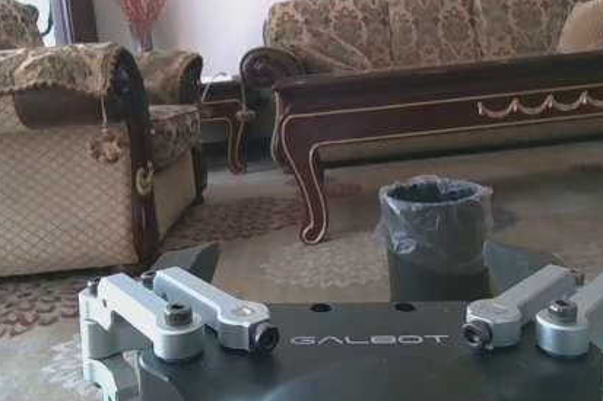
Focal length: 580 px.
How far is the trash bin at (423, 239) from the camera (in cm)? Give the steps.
Actual span: about 19.5 cm
Edges: (386, 239), (484, 239)
Apparent span = 484 - 386 = 98 px
Distance from the camera = focal length * actual span / apparent span = 580 * 19.5 / 98 = 115.4 cm
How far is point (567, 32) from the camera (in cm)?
338.1
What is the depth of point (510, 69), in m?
1.702
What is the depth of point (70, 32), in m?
3.387
